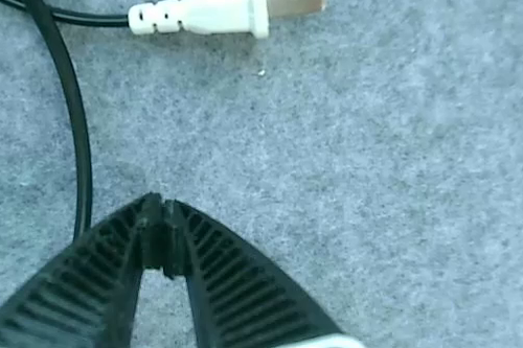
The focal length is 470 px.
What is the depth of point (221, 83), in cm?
15.1
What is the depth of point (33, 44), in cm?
14.9
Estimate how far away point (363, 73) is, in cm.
15.2
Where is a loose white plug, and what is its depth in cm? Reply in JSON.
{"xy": [218, 8], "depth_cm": 13.0}
